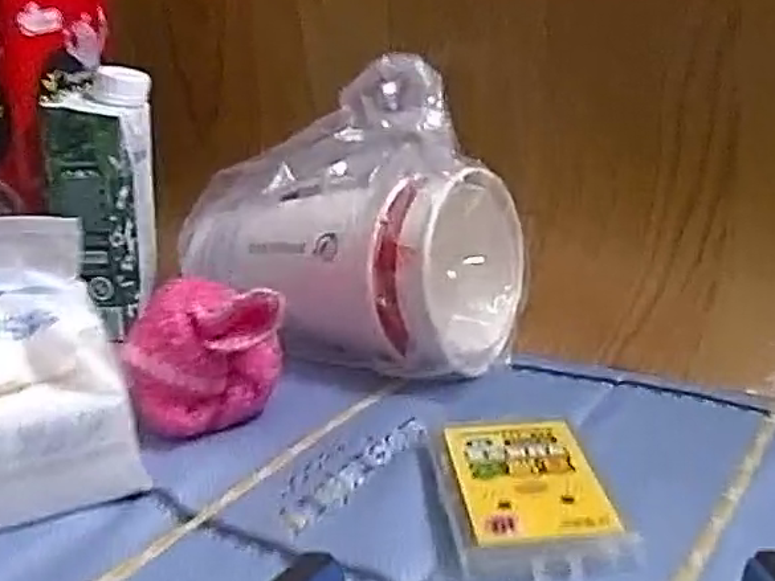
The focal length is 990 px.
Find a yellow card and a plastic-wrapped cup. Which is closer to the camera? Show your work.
Yellow card: at (530, 489), depth ≈ 32.3 cm
Plastic-wrapped cup: at (404, 273), depth ≈ 40.4 cm
Compare the depths: 32.3 < 40.4
Answer: yellow card
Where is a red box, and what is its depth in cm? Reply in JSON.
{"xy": [7, 35], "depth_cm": 42.2}
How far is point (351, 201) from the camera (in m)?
0.428
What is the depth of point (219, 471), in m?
0.348
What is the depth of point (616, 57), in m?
0.457
